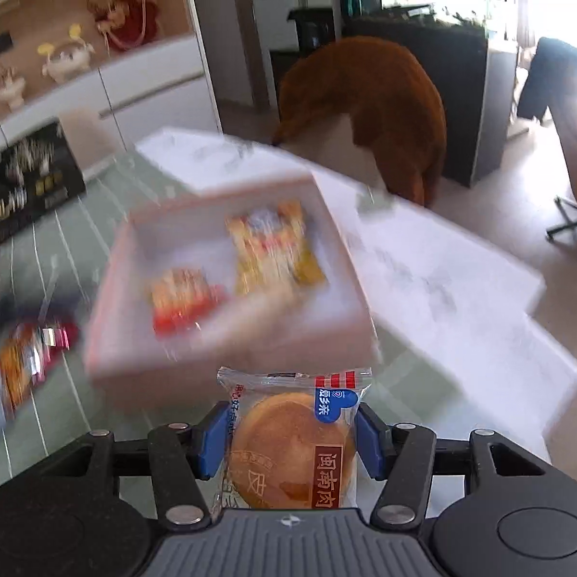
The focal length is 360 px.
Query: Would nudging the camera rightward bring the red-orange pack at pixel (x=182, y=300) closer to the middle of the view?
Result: no
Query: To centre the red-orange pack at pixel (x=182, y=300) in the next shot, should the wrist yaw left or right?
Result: left
